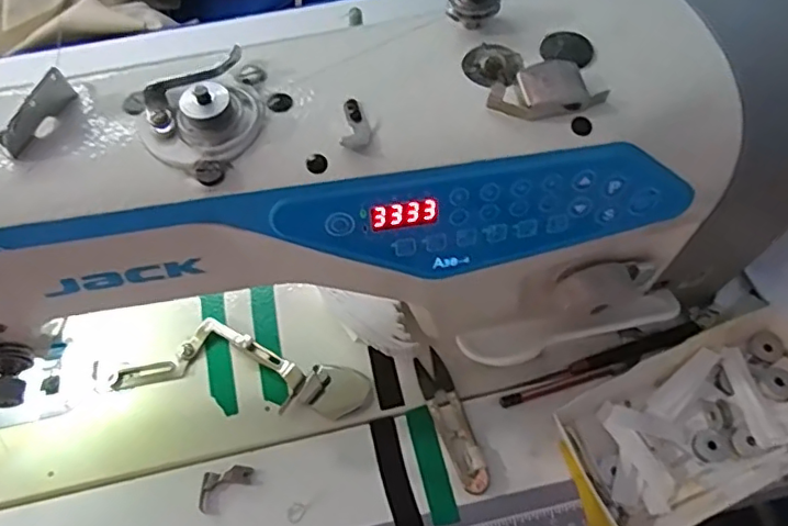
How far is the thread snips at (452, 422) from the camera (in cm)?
42.8
